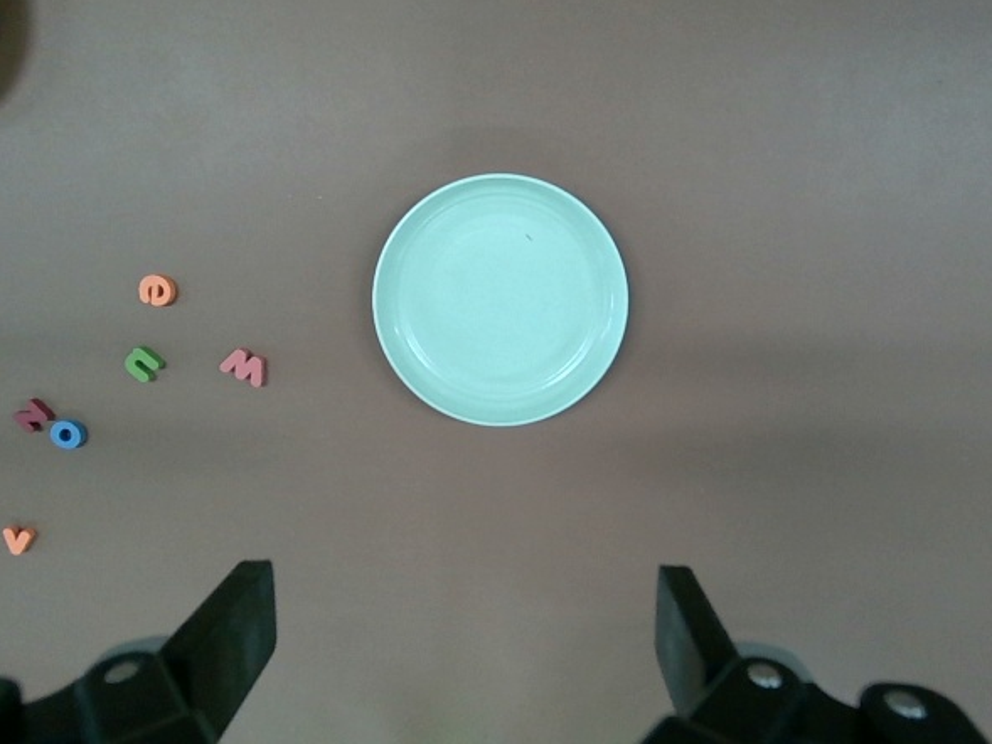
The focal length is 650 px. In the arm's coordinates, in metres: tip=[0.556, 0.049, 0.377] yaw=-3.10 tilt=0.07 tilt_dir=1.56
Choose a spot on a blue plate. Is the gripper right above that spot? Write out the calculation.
Blue plate: at (501, 298)
Where the gripper would land: (498, 331)
Offset right in the image ≈ 0.003 m
Offset up in the image ≈ 0.027 m
Image right, in the arm's axes = (cos(yaw), sin(yaw)) = (cos(-3.10), sin(-3.10)) = (-0.999, -0.042)
Image up, in the arm's axes = (-sin(yaw), cos(yaw)) = (0.042, -0.999)
Move = offset right × image right + offset up × image up = 0.003 × (-0.999, -0.042) + 0.027 × (0.042, -0.999) = (-0.002, -0.027) m
Target = tip + move = (0.556, 0.049) + (-0.002, -0.027) = (0.554, 0.022) m
Distance to move = √((-0.002)² + (-0.027)²) = 0.027 m
Lined up (within 0.02 m)? 0.027 ≥ 0.02, so no
